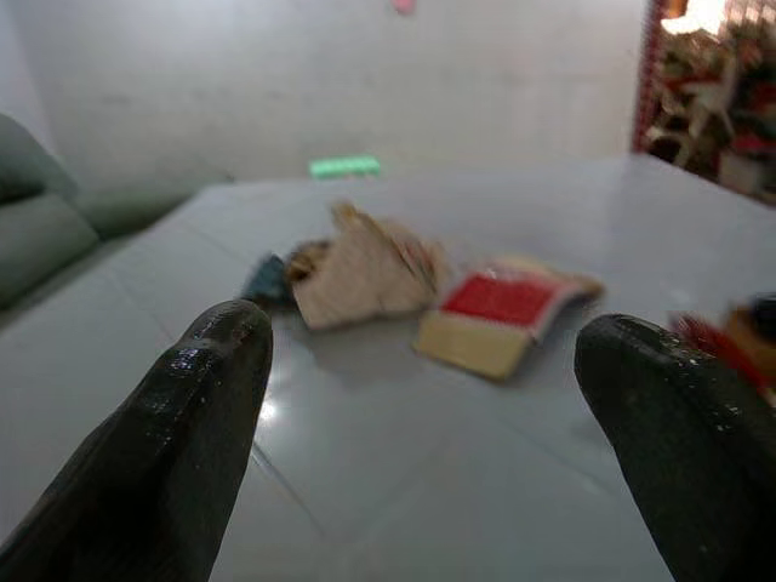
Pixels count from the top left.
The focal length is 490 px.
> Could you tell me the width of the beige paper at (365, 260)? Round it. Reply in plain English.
Approximately 12 centimeters.
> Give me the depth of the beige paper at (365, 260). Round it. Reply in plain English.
Around 36 centimeters.
